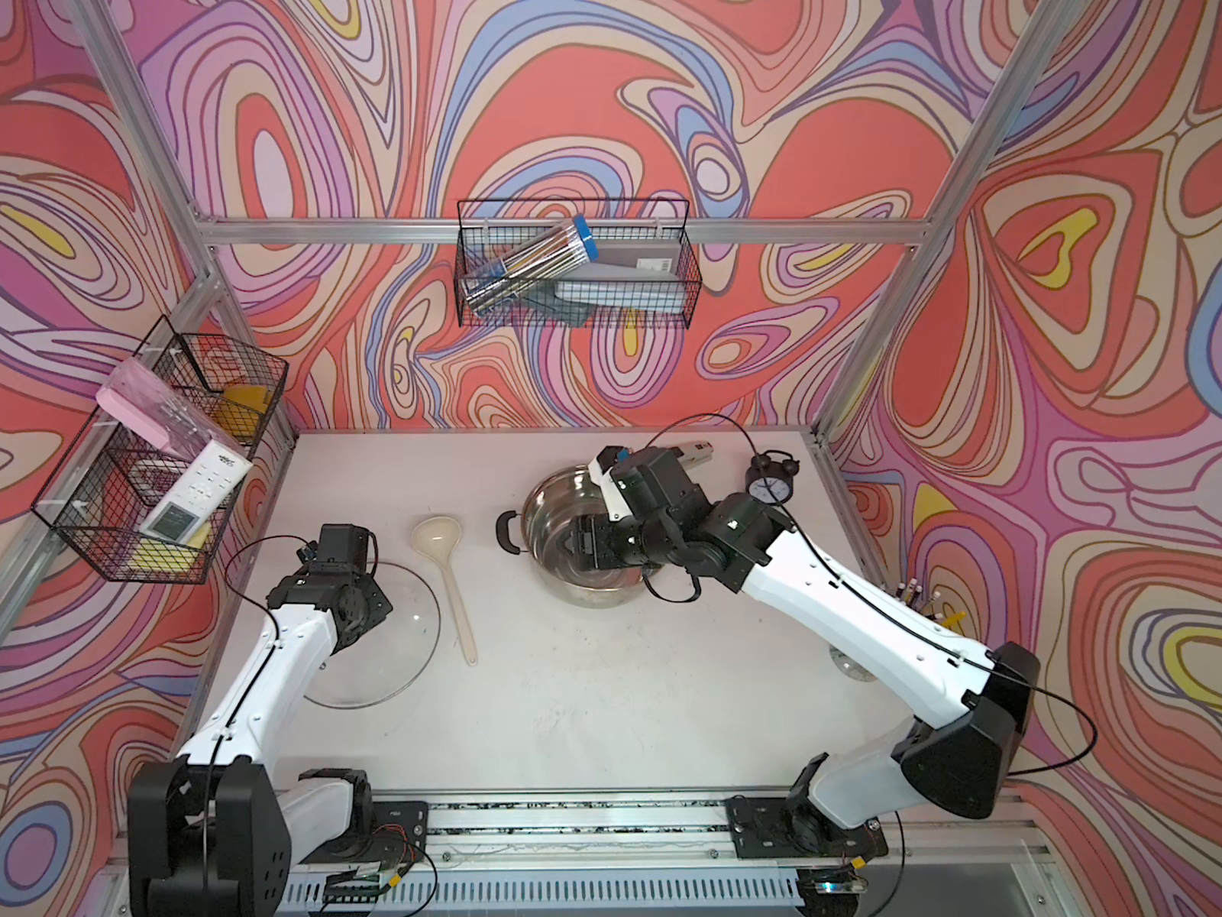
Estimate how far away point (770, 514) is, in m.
0.52
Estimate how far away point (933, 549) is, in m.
0.94
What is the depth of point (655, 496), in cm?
55.7
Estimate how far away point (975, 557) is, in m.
0.84
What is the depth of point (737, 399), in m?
1.22
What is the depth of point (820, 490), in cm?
113.4
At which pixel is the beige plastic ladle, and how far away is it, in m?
(466, 634), 0.922 m
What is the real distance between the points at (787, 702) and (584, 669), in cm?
30.8
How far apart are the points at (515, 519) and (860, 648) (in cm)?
57.3
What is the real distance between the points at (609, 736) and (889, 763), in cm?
40.3
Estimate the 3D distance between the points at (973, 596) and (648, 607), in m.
0.48
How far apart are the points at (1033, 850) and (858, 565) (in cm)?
44.4
